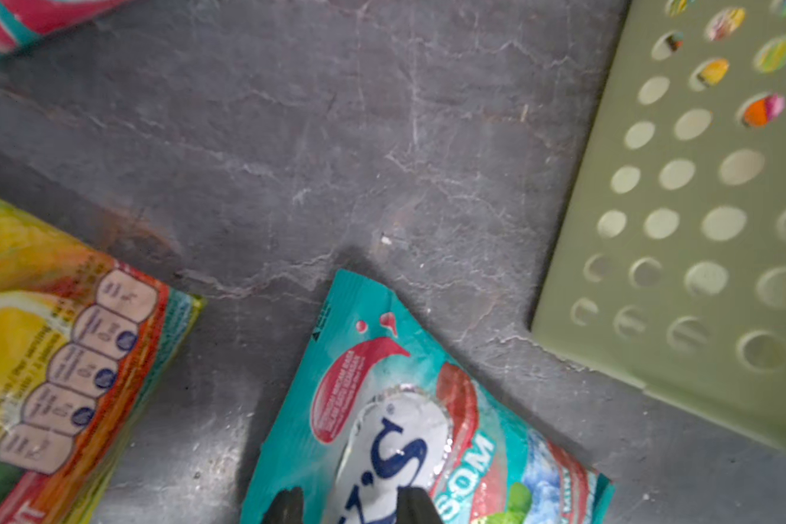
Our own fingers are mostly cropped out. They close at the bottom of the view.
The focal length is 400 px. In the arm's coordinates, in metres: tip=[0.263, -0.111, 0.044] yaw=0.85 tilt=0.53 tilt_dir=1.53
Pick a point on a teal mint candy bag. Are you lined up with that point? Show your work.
Teal mint candy bag: at (416, 425)
Going straight down, the gripper lands at: (329, 491)
Offset right in the image ≈ 0.027 m
Offset up in the image ≈ 0.012 m
Image right, in the arm's axes = (cos(yaw), sin(yaw)) = (cos(0.85), sin(0.85)) = (0.660, 0.751)
Image up, in the arm's axes = (-sin(yaw), cos(yaw)) = (-0.751, 0.660)
Move = offset right * image right + offset up * image up = 0.027 * (0.660, 0.751) + 0.012 * (-0.751, 0.660) = (0.009, 0.028) m
Target = tip + move = (0.263, -0.111) + (0.009, 0.028) = (0.272, -0.083) m
Distance to move = sqrt(0.009^2 + 0.028^2) = 0.029 m
Lined up (within 0.02 m)? 0.029 >= 0.02, so no
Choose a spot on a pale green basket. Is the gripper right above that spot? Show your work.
Pale green basket: at (723, 223)
Going straight down, the gripper lands at: (329, 491)
Offset right in the image ≈ 0.101 m
Offset up in the image ≈ 0.064 m
Image right, in the arm's axes = (cos(yaw), sin(yaw)) = (cos(0.85), sin(0.85)) = (0.660, 0.751)
Image up, in the arm's axes = (-sin(yaw), cos(yaw)) = (-0.751, 0.660)
Move = offset right * image right + offset up * image up = 0.101 * (0.660, 0.751) + 0.064 * (-0.751, 0.660) = (0.019, 0.118) m
Target = tip + move = (0.263, -0.111) + (0.019, 0.118) = (0.282, 0.007) m
Distance to move = sqrt(0.019^2 + 0.118^2) = 0.120 m
Lined up (within 0.02 m)? 0.120 >= 0.02, so no
